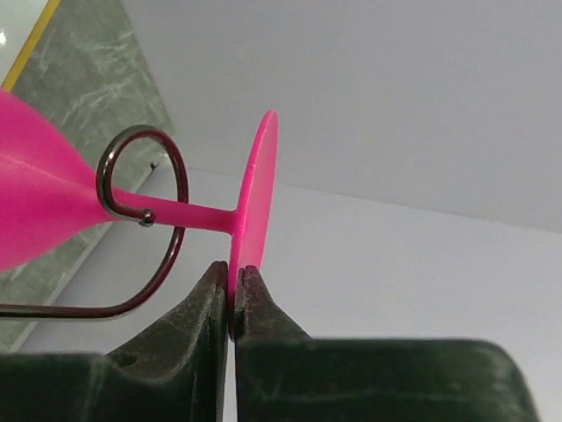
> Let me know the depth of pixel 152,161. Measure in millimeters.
673 millimeters
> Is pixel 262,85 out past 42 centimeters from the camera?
yes
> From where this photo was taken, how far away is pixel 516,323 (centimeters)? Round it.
48 centimeters
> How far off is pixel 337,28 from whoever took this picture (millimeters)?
470 millimeters
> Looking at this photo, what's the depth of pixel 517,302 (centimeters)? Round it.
49 centimeters
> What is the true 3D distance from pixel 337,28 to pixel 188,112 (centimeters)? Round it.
25 centimeters
